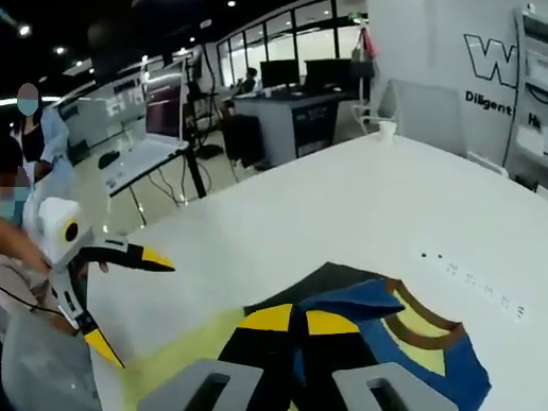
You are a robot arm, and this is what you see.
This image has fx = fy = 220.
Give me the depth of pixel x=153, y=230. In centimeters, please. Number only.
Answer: 48.8
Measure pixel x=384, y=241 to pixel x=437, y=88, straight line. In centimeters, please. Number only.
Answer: 102.0
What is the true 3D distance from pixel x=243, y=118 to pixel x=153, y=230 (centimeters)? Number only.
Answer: 228.9
